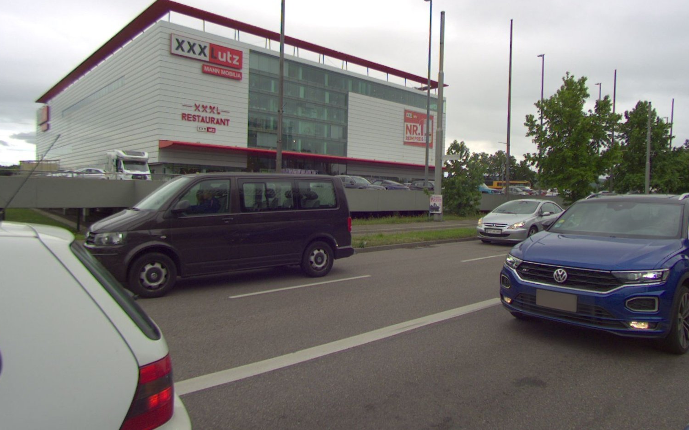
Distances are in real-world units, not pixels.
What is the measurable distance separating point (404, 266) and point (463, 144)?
56.0 feet

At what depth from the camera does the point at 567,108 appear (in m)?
33.5

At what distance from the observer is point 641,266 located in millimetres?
4319

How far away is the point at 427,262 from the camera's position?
1048cm

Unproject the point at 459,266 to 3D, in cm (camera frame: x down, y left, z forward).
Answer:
(107, -246, 985)

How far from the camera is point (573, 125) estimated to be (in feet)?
114

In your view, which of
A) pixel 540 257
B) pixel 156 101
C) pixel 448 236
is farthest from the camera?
pixel 156 101

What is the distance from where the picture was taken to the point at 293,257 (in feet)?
27.5

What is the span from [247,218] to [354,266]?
293 centimetres

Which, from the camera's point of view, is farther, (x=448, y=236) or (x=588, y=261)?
(x=448, y=236)

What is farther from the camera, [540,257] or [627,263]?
[540,257]

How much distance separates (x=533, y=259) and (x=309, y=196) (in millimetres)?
4979

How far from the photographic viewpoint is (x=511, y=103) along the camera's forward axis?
2671cm

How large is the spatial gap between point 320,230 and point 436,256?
387 centimetres

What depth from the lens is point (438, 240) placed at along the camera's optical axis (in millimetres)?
14527

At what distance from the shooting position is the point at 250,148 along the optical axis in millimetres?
74077

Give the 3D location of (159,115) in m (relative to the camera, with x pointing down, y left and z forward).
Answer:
(-14.84, 28.73, 69.55)

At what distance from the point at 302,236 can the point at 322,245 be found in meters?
0.51

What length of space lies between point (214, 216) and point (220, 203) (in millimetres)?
464

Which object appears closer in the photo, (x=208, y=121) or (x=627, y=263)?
(x=627, y=263)

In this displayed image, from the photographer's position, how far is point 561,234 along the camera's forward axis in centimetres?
543

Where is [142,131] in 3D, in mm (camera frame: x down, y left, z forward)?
(-13356, 33584, 74466)

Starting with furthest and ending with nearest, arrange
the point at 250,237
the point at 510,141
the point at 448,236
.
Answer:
the point at 510,141 → the point at 448,236 → the point at 250,237
